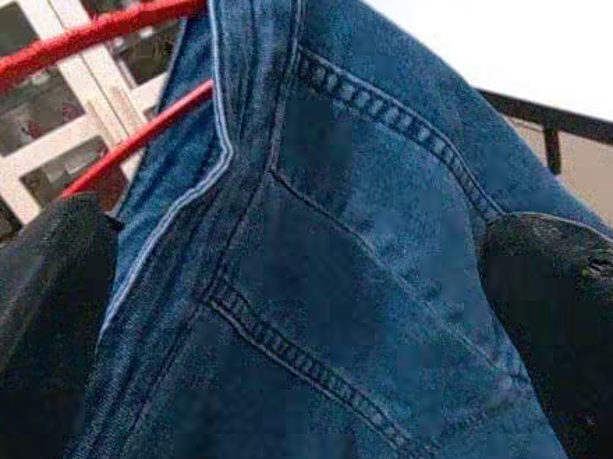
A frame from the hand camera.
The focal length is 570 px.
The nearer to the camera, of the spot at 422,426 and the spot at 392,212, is the spot at 392,212.
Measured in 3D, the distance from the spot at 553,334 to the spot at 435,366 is 18.8 cm.
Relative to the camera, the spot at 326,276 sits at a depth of 23.3 cm.
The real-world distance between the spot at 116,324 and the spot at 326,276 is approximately 9.5 cm.
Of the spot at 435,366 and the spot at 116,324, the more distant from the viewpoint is the spot at 435,366.
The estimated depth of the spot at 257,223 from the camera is 20.4 cm.
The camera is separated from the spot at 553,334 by 8.6 cm.
